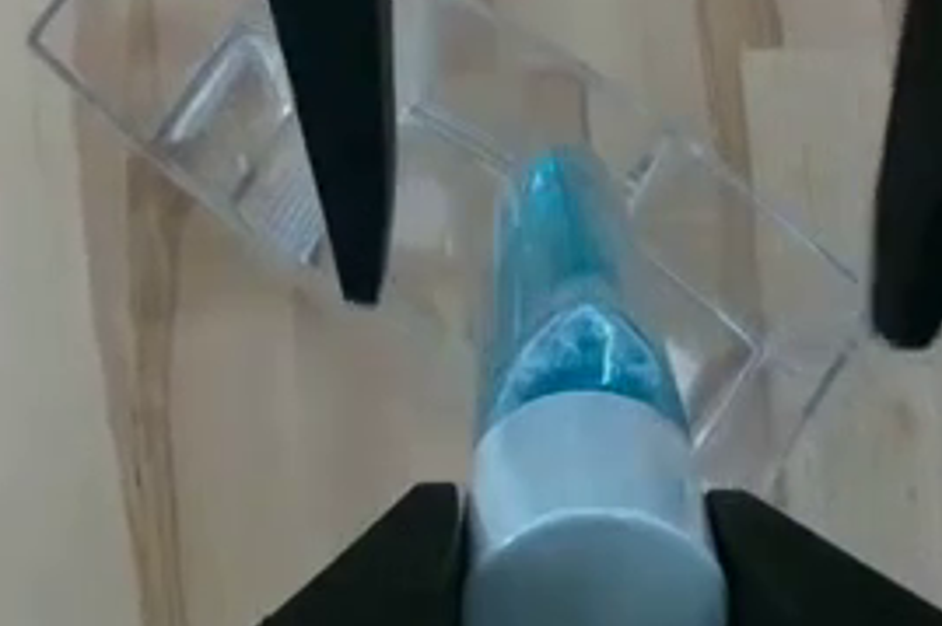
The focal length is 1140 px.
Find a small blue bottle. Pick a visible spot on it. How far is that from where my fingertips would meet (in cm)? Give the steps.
Where the fingertips would meet: at (581, 534), depth ~ 11.0 cm
Small blue bottle: at (593, 582), depth ~ 9.1 cm
Ahead = object depth - fingertip depth = 9.1 - 11.0 = -1.9 cm
Right of the fingertips ~ -0.1 cm
Down from the fingertips ~ 0.1 cm
Straight-line distance = sqrt(ahead**2 + right**2 + down**2) = sqrt((-1.9)**2 + (-0.1)**2 + 0.1**2) = 1.9 cm
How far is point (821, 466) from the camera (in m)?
0.309
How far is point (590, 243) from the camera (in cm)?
13.8
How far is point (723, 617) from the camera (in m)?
0.092
